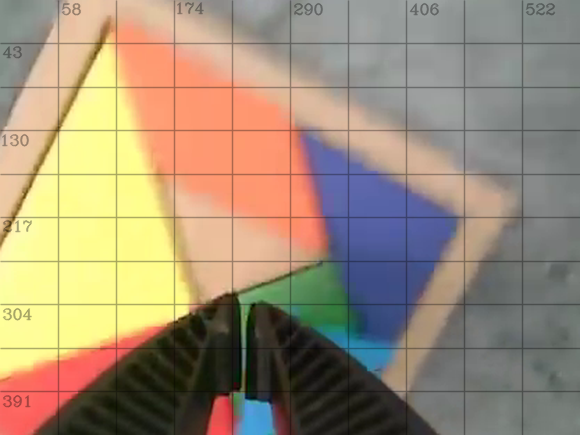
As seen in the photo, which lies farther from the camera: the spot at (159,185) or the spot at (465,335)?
The spot at (465,335)

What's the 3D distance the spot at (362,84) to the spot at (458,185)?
3.9 centimeters

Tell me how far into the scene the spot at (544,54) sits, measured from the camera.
18.0 centimeters

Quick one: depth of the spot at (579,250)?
19.0 centimeters

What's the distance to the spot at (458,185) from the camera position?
17.6 centimeters

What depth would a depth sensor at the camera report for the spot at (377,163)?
17.1 centimeters

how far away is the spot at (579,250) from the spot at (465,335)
4.2 centimeters

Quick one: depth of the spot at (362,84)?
17.5 centimeters

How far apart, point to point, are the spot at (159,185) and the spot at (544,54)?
11.3 centimeters

